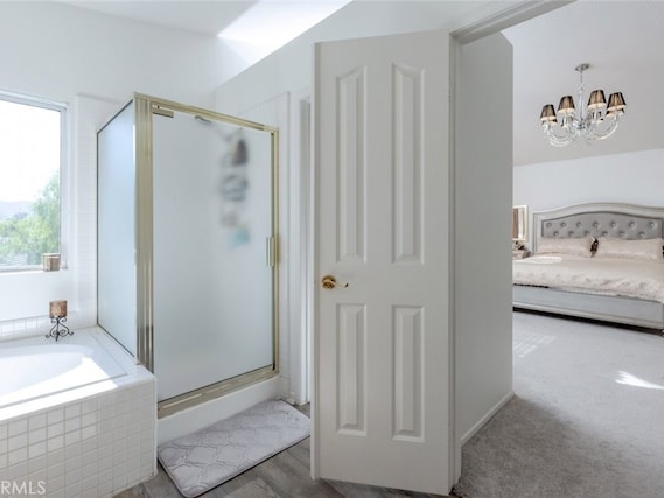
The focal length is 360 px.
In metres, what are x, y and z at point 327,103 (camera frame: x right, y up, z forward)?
(-0.02, 0.65, 1.59)

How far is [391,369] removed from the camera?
5.05ft

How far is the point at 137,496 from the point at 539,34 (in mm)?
3701

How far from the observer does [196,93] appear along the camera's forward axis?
2.89 m

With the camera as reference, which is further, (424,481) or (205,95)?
(205,95)

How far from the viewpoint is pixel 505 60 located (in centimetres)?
213

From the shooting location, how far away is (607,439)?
6.04 feet

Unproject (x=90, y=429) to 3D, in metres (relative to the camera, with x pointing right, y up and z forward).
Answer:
(-1.00, -0.75, 1.54)

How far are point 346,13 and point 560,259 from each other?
454 centimetres

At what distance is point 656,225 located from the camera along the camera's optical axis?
199 inches

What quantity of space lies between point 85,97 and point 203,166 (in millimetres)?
1000

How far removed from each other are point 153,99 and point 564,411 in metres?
3.00

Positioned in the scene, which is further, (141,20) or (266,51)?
(266,51)

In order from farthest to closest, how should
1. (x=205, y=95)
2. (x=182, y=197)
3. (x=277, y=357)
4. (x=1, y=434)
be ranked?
1. (x=205, y=95)
2. (x=277, y=357)
3. (x=182, y=197)
4. (x=1, y=434)

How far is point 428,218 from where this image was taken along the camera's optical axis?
1470 millimetres

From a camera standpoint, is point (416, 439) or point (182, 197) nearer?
point (416, 439)

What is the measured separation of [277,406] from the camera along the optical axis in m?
2.32

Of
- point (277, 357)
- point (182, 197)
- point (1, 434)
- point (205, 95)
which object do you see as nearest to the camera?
point (1, 434)

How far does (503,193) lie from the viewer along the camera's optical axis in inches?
84.6

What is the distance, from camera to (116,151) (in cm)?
220

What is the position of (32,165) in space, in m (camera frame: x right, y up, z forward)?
(-1.87, 0.53, 2.33)

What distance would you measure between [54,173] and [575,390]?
3.79m

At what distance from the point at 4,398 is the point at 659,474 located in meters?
2.84
